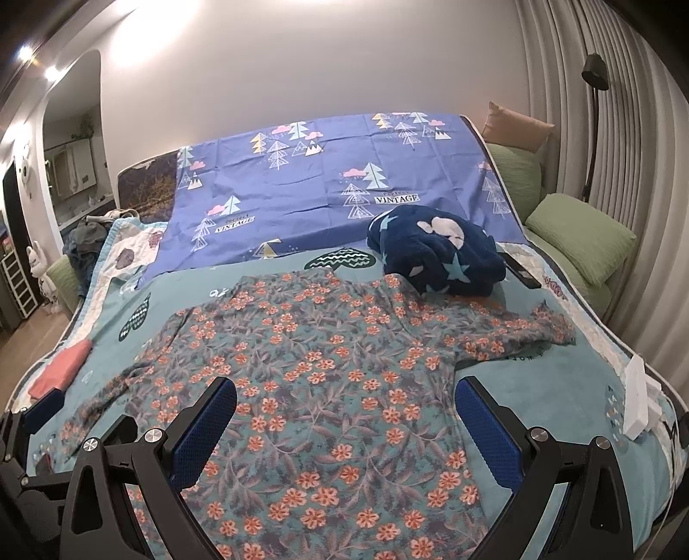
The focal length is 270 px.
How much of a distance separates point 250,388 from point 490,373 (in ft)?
0.939

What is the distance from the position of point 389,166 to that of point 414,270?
721 mm

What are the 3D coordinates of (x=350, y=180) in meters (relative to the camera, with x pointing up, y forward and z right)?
(0.454, 0.927, 0.023)

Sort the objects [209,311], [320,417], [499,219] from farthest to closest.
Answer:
[499,219], [209,311], [320,417]

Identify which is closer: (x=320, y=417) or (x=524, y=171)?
(x=320, y=417)

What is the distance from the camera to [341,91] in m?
0.976

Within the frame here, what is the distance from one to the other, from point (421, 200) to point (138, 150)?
1579 mm

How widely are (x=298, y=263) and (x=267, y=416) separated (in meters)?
0.359

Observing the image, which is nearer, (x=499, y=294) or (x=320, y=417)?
(x=320, y=417)

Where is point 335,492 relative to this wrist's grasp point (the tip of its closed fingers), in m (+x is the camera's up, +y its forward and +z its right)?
(-0.128, 0.057, -0.009)

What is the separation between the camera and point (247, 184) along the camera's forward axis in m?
0.994

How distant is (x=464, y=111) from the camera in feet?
3.228

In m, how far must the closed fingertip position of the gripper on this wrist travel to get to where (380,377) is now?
0.172

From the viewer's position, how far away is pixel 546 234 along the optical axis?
0.889m

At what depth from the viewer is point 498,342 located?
0.981 feet

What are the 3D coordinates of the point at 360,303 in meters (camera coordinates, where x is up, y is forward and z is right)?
(-0.003, 0.414, 0.025)

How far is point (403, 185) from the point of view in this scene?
917mm

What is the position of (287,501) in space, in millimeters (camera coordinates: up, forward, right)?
(-171, 176, -49)

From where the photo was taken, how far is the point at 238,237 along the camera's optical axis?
81.5cm

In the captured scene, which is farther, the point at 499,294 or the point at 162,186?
the point at 162,186

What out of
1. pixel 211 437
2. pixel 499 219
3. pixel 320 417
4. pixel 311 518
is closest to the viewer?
pixel 211 437

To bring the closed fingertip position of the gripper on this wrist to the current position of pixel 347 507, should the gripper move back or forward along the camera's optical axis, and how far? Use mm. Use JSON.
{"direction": "forward", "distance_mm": 43}

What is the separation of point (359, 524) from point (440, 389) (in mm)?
163

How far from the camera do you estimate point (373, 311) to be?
39.6cm

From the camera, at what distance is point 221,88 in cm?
91.3

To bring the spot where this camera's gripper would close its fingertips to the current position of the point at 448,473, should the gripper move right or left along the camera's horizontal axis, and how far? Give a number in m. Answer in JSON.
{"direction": "right", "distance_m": 0.092}

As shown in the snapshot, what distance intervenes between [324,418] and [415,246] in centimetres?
27.9
